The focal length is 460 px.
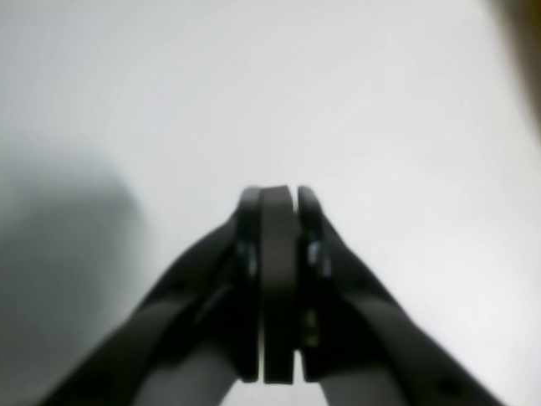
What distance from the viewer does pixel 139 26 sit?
20.1 centimetres

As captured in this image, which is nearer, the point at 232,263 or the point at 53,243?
the point at 232,263

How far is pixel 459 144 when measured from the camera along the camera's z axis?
7.52 inches

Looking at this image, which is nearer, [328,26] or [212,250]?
[212,250]

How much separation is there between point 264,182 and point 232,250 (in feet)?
0.316

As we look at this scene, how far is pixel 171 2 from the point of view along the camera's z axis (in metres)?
0.203

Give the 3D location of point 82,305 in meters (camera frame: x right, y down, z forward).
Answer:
(-0.075, 0.041, 0.180)

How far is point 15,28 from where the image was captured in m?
0.201

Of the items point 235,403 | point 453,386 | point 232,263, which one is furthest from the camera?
point 235,403

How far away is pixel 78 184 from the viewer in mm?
189

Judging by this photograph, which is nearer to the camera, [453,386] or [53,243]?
[453,386]

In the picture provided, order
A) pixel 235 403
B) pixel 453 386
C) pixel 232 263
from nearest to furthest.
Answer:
pixel 453 386
pixel 232 263
pixel 235 403

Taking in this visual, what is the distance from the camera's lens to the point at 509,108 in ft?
0.635

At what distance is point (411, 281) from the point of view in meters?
0.181

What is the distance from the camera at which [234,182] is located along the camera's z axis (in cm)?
18.8

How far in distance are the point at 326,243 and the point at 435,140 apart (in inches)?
4.55

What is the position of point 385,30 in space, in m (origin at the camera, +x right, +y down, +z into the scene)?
(0.050, -0.074, 0.199)

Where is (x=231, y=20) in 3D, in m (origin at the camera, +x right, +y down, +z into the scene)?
(-0.017, -0.079, 0.201)

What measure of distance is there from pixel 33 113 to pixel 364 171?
14.1 centimetres

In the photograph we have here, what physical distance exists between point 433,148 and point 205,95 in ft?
0.322

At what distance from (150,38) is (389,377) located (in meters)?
0.180

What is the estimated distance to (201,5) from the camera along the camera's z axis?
0.202 metres

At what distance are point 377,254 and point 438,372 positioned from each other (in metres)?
0.120
